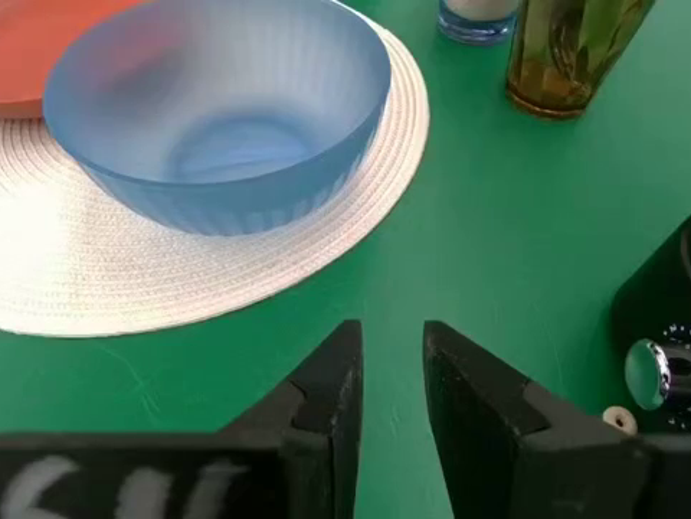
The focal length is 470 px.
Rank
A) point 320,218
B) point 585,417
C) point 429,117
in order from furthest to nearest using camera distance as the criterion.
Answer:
1. point 429,117
2. point 320,218
3. point 585,417

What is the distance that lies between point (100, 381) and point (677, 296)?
25.1 cm

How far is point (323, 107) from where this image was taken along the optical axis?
0.971 ft

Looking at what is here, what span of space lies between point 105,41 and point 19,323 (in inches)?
6.38

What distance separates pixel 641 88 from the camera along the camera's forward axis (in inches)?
13.51

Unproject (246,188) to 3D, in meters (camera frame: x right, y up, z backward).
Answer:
(-0.042, 0.030, -0.197)

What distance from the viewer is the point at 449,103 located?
13.18 inches

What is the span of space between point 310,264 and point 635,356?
0.155 meters

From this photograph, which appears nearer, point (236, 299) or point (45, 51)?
point (236, 299)

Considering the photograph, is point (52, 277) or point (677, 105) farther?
point (677, 105)

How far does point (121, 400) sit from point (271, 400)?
0.173 m

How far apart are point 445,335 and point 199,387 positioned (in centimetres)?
15.3

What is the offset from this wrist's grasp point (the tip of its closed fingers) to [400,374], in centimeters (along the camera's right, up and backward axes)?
(1.5, -3.4, -10.8)

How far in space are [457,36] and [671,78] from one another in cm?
16.5

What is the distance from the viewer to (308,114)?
0.303 metres

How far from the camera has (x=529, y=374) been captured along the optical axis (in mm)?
216

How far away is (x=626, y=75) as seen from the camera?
1.158ft

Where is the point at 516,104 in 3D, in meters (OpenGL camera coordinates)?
(0.121, 0.110, -0.330)

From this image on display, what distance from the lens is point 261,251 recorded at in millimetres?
253

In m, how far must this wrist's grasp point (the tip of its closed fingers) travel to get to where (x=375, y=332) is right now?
0.121

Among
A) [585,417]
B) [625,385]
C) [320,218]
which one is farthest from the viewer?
[320,218]

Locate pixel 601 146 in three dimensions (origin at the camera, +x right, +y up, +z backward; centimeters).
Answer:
(16.9, 7.5, -30.6)

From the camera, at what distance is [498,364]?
0.081 meters

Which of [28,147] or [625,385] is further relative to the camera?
[28,147]

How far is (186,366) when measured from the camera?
21.9cm

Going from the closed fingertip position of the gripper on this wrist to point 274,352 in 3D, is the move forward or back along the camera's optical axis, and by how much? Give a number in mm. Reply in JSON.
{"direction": "forward", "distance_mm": 114}

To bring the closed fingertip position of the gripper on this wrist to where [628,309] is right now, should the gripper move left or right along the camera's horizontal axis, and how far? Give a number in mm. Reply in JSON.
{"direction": "right", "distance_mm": 120}
